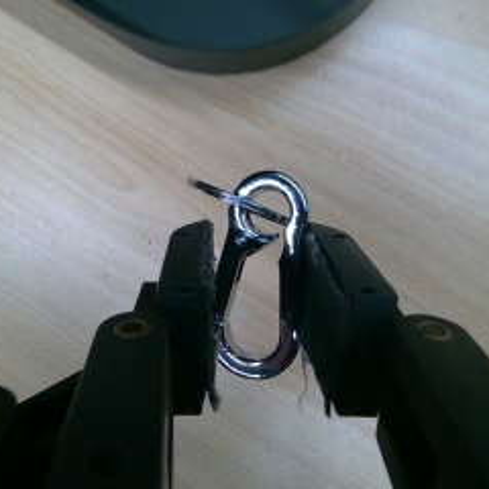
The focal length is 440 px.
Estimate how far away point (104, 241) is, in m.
0.194
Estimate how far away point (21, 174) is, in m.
0.196
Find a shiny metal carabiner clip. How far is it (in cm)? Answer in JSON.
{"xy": [247, 239], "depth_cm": 10.5}
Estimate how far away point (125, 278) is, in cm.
19.4
